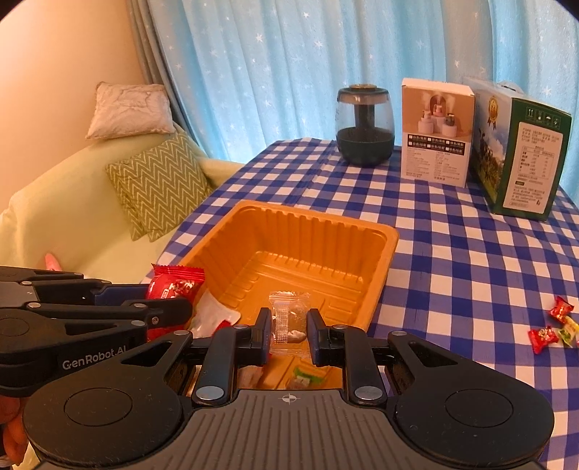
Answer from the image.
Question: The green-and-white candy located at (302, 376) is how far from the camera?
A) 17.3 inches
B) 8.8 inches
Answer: B)

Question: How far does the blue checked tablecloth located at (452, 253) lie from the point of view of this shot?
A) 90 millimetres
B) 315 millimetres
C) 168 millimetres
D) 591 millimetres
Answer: B)

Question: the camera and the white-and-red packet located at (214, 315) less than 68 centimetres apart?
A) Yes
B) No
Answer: A)

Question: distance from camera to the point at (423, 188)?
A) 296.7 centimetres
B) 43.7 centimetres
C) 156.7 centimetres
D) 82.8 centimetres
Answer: B)

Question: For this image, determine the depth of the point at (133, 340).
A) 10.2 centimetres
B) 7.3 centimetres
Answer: A)

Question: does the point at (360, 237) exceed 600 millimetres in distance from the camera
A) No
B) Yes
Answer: A)

